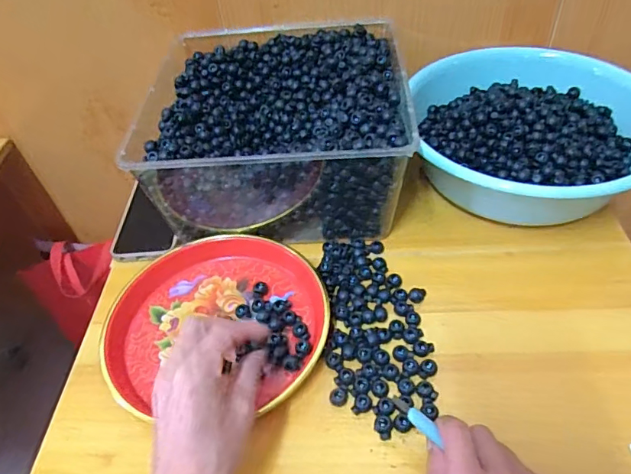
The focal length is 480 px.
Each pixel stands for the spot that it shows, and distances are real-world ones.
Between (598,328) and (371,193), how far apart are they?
0.25 meters

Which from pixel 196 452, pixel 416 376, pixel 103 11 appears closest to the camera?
pixel 196 452

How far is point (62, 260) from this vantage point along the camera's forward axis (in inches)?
32.45

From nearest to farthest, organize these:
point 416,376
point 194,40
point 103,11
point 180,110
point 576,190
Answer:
point 416,376
point 576,190
point 180,110
point 194,40
point 103,11

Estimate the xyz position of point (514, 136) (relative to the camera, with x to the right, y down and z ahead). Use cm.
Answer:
(22.1, -11.1, 53.7)

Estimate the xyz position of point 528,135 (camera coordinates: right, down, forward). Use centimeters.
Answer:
(23.6, -11.2, 53.7)

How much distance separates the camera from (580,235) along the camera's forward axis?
0.53m

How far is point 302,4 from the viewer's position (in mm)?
595

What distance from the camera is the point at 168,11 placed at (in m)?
0.61

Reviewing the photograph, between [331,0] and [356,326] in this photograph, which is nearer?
[356,326]

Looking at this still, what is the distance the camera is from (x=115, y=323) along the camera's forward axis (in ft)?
1.60

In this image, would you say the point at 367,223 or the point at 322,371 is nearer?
the point at 322,371

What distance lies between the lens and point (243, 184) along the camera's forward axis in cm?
48.5

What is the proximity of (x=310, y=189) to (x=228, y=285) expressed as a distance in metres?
0.14

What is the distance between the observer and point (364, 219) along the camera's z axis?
0.54 m

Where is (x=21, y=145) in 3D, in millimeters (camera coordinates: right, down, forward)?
(-469, -146, 772)

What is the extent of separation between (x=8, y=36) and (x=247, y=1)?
0.36m

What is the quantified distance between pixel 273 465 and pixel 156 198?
28.7 centimetres

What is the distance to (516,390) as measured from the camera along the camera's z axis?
0.43 meters

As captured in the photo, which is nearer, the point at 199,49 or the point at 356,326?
the point at 356,326

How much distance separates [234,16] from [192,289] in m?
0.35

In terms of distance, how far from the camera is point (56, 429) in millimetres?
442

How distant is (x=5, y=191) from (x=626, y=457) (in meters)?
0.91
